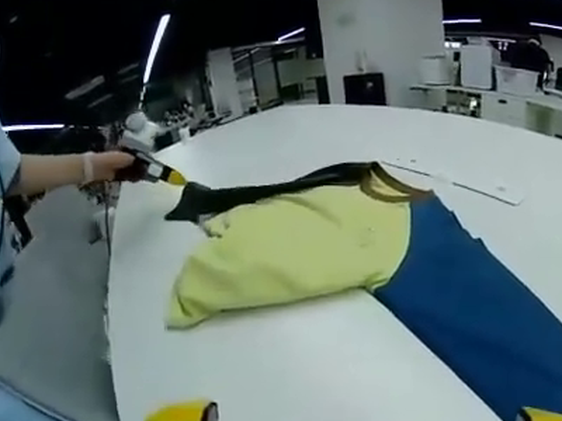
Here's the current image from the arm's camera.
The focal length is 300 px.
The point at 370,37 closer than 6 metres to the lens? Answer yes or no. Yes.
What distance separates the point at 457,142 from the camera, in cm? The camera is 64.9 centimetres from the point at 457,142.
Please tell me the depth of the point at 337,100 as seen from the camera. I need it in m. Estimated at 3.279 metres.
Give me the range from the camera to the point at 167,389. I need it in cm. It's about 22.7 centimetres away.
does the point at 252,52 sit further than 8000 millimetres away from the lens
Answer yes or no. No.
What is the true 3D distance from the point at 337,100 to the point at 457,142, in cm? It comes to 286.1 centimetres.
